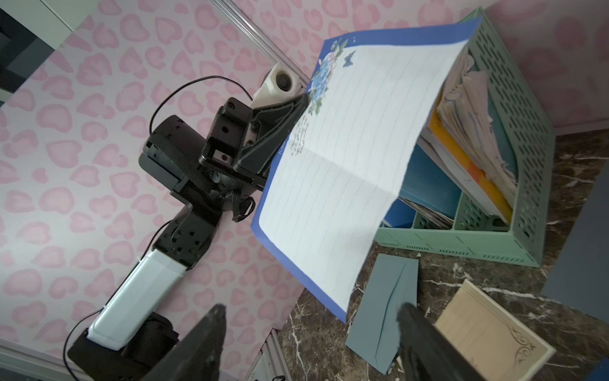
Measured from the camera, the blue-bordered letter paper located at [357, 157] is 0.142 m away.
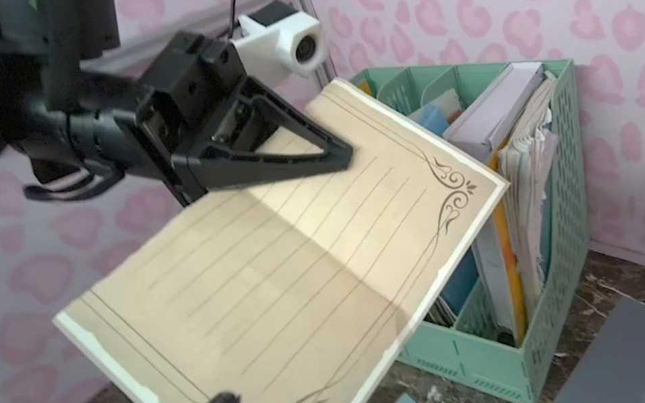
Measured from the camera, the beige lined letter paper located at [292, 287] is 0.245 m away.
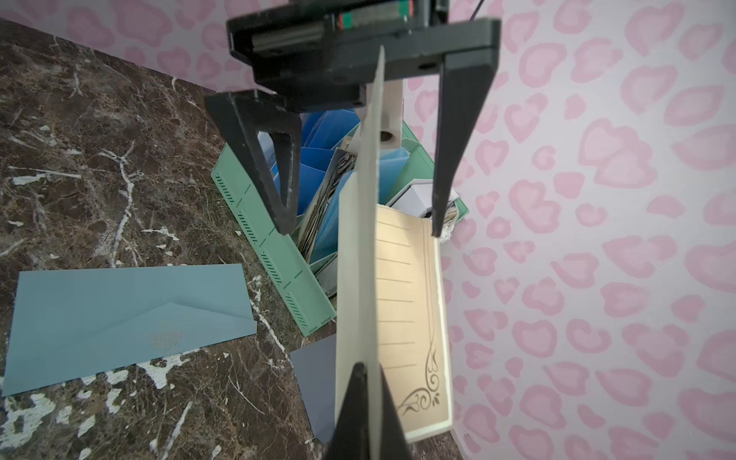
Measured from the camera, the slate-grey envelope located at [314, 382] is 0.405 m away.
